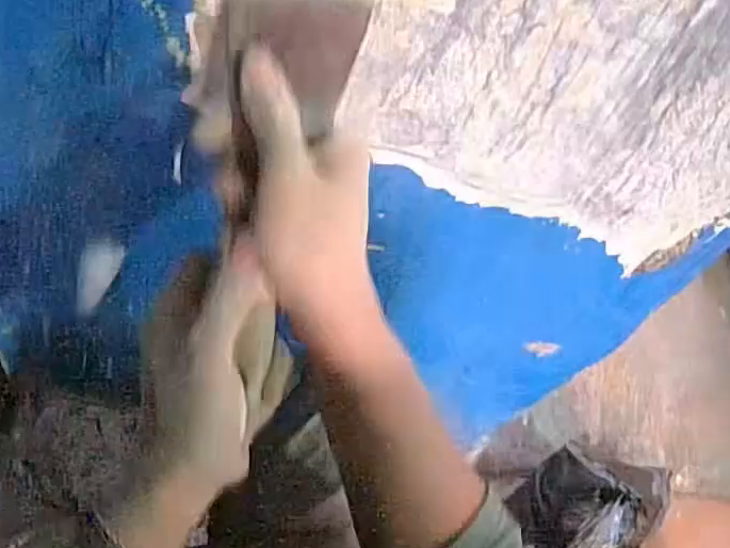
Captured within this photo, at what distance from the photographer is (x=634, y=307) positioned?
517 mm

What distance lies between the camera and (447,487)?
33.0 centimetres

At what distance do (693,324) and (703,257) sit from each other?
786 millimetres

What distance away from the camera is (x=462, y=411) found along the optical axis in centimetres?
70.2

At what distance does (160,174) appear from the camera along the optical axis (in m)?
0.39

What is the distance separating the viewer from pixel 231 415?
0.29 m

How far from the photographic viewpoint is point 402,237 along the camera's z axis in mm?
455

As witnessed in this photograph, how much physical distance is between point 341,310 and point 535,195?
0.607ft

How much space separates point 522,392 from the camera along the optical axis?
66.1 centimetres

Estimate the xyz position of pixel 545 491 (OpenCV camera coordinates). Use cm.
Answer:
(24.0, 28.0, 80.1)

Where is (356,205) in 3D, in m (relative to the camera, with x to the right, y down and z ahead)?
(-0.004, -0.031, 0.296)

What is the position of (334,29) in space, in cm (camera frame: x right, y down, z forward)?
(-1.2, -11.3, 29.0)

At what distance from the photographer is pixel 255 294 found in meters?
0.29

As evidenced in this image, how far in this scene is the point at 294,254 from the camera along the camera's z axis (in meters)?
0.28
